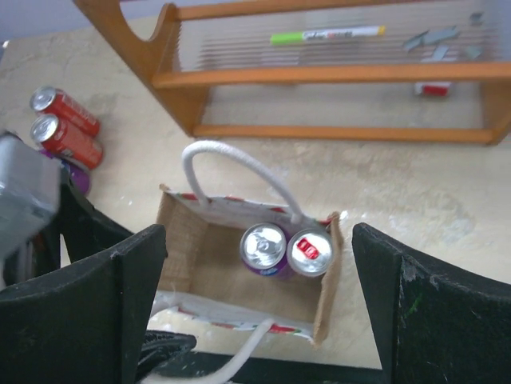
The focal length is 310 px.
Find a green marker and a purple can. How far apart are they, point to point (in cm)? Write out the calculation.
Green marker: at (279, 39), depth ≈ 40.5 cm
Purple can: at (263, 244), depth ≈ 36.9 cm
Gap in the image plane ≈ 26.0 cm
Depth gap = 40.5 − 36.9 = 3.6 cm
Straight-line distance = √(gap in the image plane² + depth gap²) = √(26.0² + 3.6²) = 26.2 cm
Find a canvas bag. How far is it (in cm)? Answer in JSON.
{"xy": [206, 284], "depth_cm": 48.2}
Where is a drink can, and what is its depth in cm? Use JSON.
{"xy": [52, 100], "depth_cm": 53.7}
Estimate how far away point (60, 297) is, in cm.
7.2
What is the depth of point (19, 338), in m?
0.060
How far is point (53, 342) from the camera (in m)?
0.069
